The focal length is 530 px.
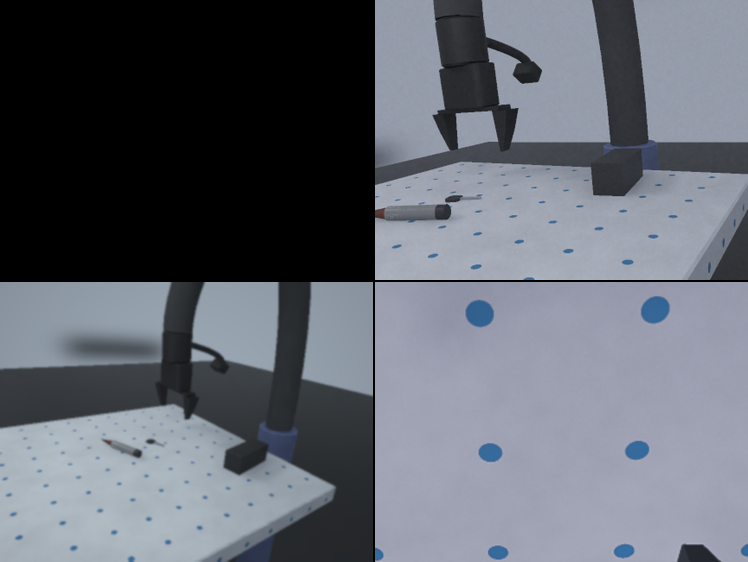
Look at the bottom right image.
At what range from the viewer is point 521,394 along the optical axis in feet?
0.537

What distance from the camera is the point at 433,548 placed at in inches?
7.88

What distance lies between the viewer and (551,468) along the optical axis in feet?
0.593

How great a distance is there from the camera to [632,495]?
0.622 ft

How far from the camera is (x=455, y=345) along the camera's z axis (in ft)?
0.502
